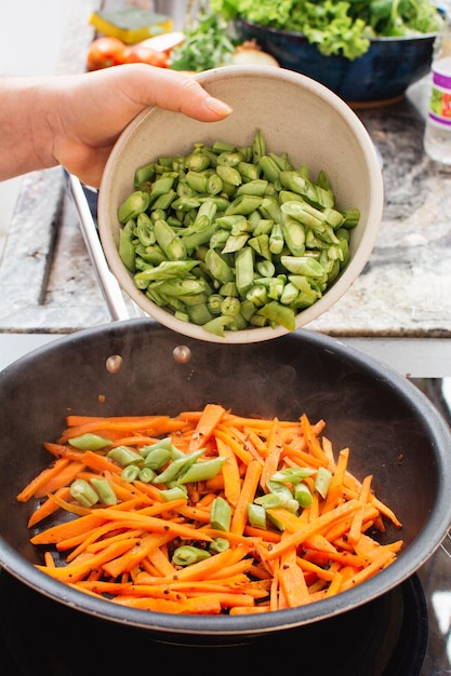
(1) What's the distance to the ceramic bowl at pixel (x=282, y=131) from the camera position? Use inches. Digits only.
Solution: 29.9
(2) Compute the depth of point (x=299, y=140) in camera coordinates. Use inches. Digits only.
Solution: 29.9
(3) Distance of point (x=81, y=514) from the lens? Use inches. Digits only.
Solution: 29.7
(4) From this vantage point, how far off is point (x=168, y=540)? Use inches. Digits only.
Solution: 28.6
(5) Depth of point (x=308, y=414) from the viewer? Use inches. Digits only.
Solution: 32.7
